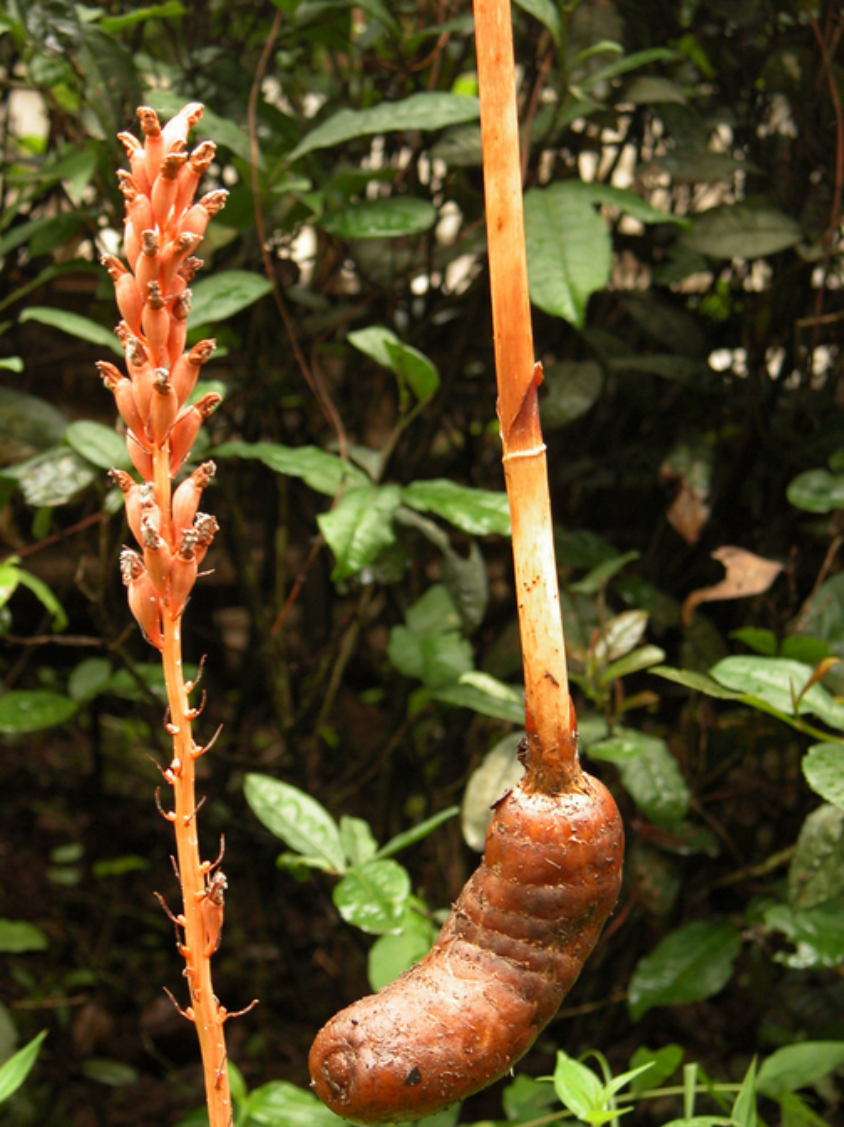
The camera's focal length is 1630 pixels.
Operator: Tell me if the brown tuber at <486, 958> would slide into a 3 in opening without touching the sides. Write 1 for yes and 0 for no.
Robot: 1
